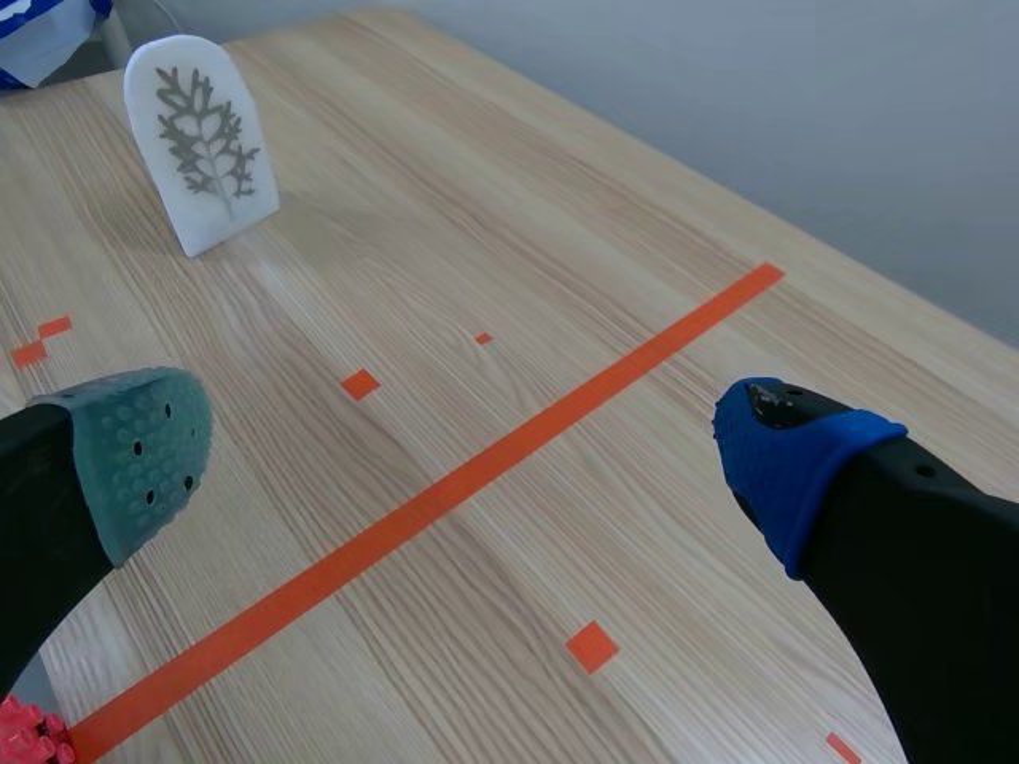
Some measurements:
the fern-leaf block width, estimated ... 90 millimetres
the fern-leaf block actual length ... 142 millimetres
